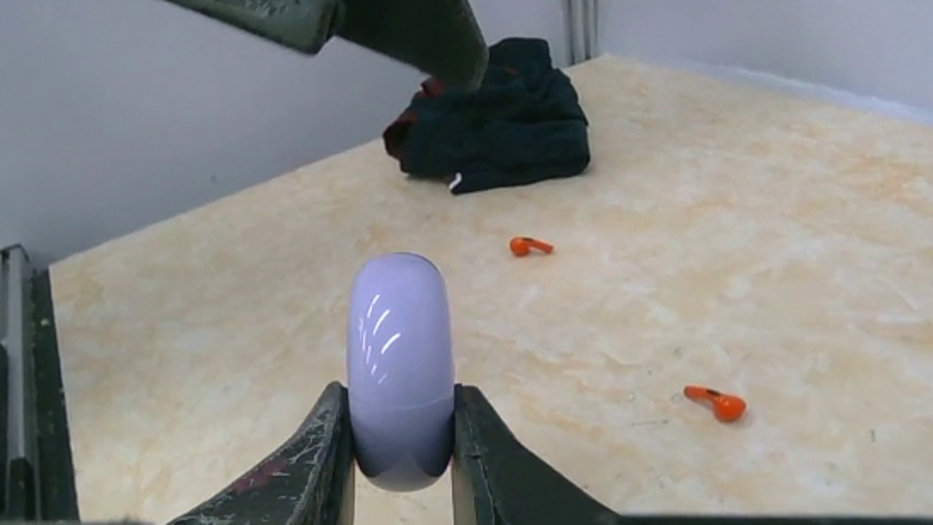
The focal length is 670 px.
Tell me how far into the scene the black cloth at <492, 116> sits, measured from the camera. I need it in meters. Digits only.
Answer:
0.620
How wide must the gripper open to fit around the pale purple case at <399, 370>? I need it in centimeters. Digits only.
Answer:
2.0
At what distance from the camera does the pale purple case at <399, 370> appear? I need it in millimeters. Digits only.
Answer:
118
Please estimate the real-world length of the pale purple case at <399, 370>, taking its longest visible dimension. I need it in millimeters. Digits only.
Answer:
46
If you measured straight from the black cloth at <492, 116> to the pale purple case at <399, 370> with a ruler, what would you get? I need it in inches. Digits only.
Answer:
21.2
